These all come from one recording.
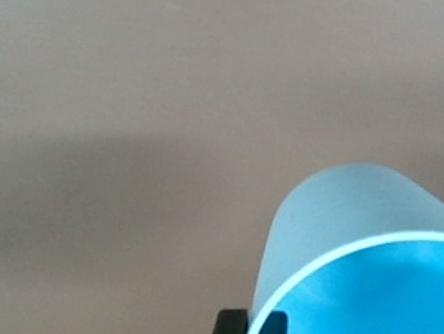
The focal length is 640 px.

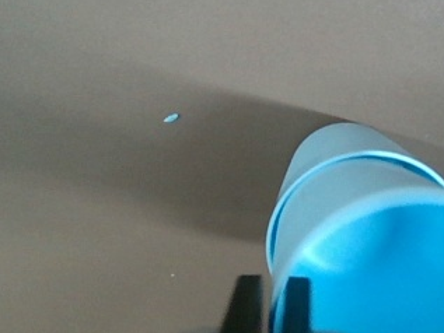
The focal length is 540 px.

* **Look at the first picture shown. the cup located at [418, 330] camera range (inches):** 8
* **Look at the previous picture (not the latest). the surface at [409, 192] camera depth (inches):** 8
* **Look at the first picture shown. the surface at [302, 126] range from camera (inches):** 14
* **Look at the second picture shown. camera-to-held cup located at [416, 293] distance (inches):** 8
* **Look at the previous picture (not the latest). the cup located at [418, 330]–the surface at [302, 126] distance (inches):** 7
